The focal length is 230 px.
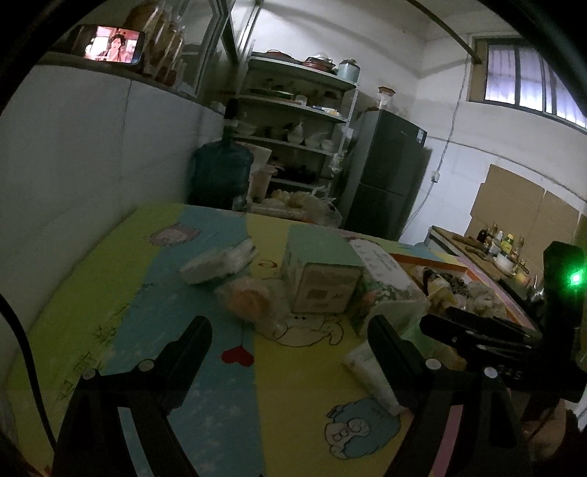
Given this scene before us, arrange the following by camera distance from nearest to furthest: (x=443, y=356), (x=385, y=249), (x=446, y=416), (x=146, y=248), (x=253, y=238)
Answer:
1. (x=446, y=416)
2. (x=443, y=356)
3. (x=146, y=248)
4. (x=253, y=238)
5. (x=385, y=249)

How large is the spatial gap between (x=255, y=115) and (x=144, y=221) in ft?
6.183

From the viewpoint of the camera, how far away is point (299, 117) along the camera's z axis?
1.828 meters

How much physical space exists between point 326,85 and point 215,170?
171.0 centimetres

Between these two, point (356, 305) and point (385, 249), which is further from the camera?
point (385, 249)

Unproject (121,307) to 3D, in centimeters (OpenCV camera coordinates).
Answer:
(-17.3, 5.3, 17.7)

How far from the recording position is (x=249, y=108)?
5.628 ft

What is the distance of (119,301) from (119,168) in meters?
0.271

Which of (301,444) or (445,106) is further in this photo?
(445,106)

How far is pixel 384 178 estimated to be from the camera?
1.840m

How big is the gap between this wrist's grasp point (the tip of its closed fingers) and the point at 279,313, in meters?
0.105

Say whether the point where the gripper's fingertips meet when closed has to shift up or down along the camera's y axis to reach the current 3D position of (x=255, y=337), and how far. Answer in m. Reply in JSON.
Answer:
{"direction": "down", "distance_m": 0.041}

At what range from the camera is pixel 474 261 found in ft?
2.864

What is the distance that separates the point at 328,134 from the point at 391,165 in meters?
0.672

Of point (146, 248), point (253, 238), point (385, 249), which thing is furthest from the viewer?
point (385, 249)

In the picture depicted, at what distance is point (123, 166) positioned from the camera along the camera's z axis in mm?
311

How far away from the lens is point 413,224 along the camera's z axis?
2075mm

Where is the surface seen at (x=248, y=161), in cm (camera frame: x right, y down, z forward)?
(-19.1, -41.1, 91.3)

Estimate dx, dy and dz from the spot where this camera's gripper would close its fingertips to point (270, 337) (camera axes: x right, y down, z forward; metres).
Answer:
(-0.020, 0.042, 0.070)

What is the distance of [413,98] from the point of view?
75.25 inches

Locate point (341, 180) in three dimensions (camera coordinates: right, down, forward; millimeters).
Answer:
(510, -761, 2166)

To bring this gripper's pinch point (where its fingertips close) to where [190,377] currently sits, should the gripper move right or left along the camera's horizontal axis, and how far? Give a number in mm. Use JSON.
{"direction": "left", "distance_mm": 42}

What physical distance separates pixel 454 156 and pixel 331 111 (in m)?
1.213

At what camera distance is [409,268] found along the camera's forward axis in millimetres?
380

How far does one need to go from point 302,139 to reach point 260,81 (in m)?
0.767

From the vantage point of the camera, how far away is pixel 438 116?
5.287ft

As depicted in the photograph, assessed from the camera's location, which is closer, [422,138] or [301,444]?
[301,444]
